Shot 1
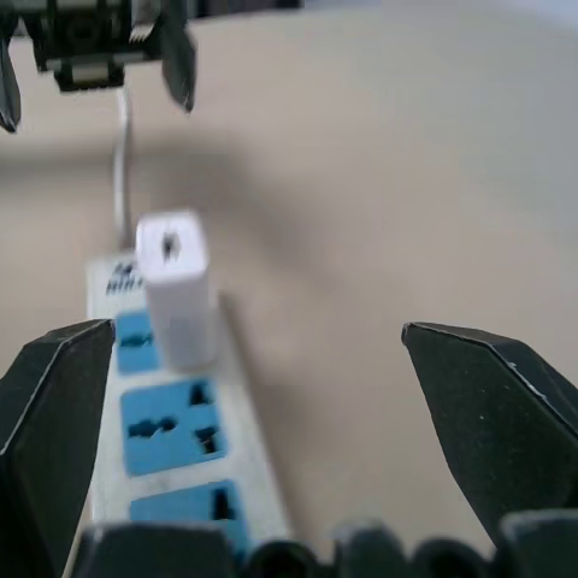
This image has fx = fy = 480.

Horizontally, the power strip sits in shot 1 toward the left.
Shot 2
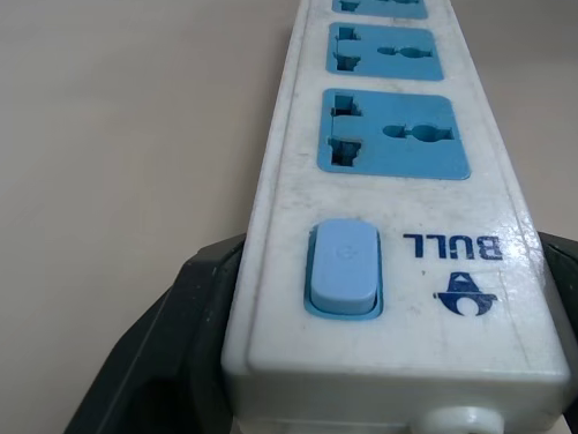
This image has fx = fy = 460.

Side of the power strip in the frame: right.
